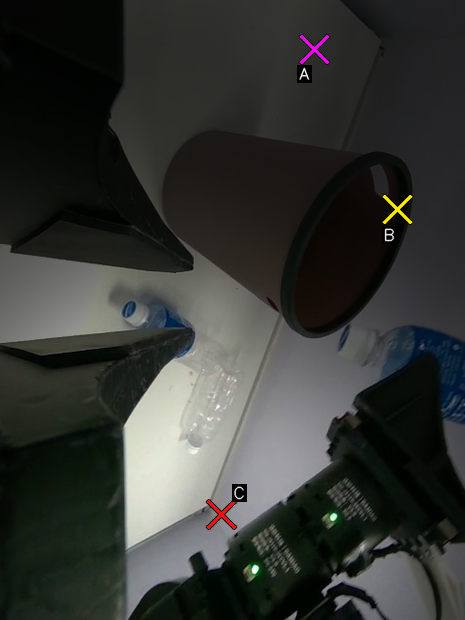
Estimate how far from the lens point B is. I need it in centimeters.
It's 42 centimeters away.
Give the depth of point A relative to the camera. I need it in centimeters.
Close to 54 centimeters.
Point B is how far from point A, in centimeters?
~29 centimeters
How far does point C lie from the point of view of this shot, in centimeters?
105 centimeters or so.
